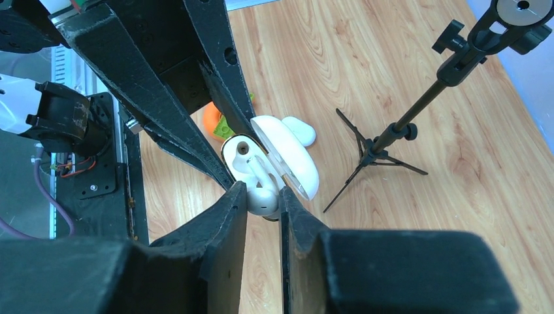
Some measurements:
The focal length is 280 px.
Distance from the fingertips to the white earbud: 1 centimeter.
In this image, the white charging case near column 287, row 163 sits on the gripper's right.
